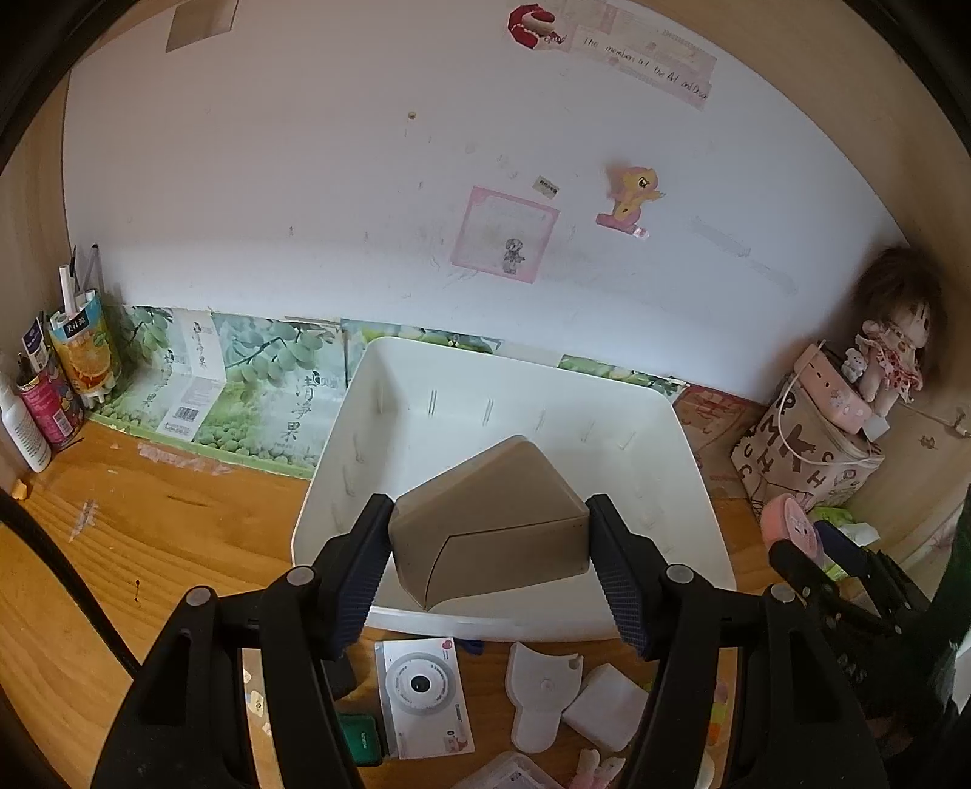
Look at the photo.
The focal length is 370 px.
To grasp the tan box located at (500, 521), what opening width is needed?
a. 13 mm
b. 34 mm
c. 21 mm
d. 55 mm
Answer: d.
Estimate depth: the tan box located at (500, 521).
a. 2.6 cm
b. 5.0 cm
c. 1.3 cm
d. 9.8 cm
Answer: d.
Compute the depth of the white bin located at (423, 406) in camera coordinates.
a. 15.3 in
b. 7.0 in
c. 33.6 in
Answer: a.
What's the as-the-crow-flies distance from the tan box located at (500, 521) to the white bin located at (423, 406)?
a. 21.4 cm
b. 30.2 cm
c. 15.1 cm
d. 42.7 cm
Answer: b.
